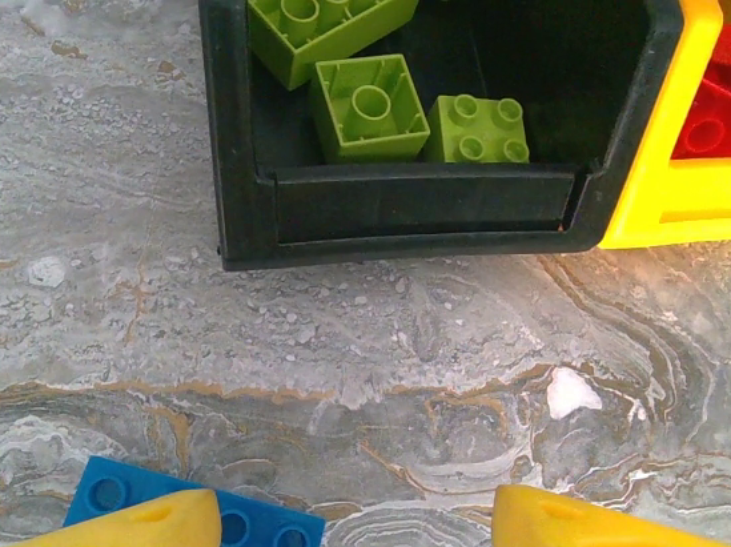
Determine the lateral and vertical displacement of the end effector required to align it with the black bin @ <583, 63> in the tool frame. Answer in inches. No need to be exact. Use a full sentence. To center the black bin @ <583, 63> on the tool axis, the gripper moves 3 inches right and 3 inches up.
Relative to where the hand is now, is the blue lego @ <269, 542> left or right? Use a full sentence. Compared with the jaws, the blue lego @ <269, 542> is off to the left.
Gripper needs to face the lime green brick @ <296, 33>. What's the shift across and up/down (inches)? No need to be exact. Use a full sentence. Aligning the claw with the lime green brick @ <296, 33> in the end effector's frame takes 1 inch left and 3 inches up.
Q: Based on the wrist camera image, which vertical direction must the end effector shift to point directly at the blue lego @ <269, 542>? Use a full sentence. Aiming the end effector at the blue lego @ <269, 542> requires, in the camera image, a move down.
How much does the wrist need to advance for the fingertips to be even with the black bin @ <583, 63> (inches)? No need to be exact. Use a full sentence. Along the gripper's pointing direction, the black bin @ <583, 63> lies ahead of the fingertips by 4 inches.
